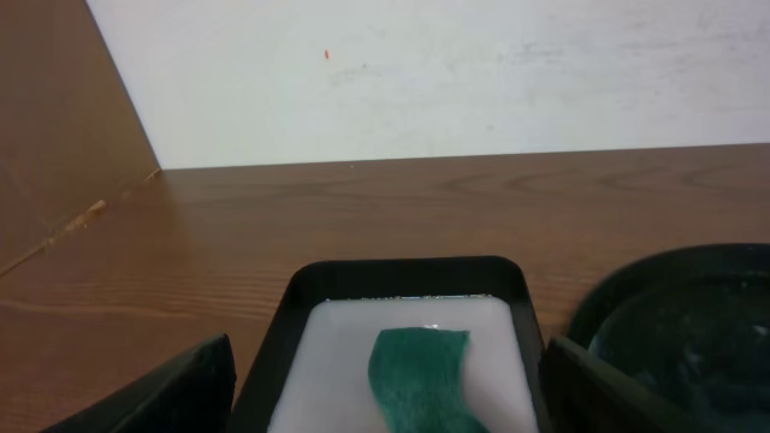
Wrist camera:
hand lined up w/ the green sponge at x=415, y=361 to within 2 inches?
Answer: No
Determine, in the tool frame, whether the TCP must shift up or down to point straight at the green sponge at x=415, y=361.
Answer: Down
